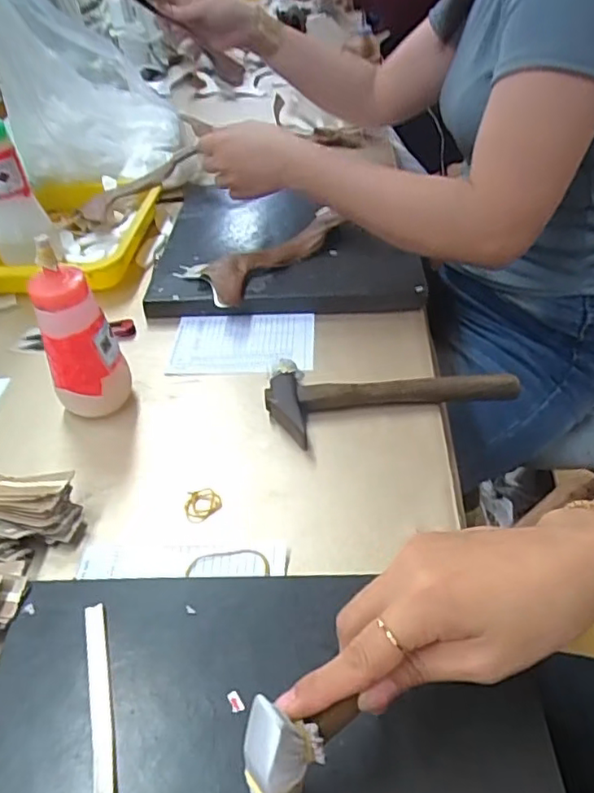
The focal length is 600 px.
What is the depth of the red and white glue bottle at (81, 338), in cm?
49.8
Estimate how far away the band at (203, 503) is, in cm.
45.6
